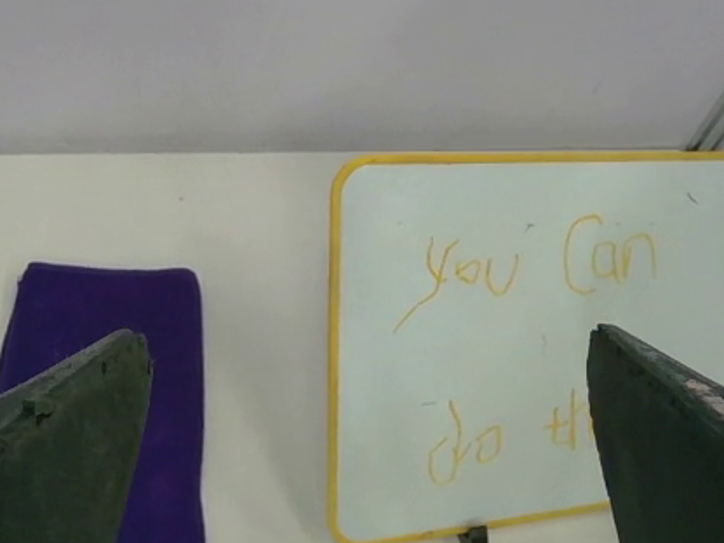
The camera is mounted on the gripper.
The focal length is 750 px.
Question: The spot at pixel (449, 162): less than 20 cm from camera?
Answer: No

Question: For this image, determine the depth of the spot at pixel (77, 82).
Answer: 70.7 cm

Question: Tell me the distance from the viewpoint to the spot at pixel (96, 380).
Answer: 12.1 cm

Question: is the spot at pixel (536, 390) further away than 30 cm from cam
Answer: Yes

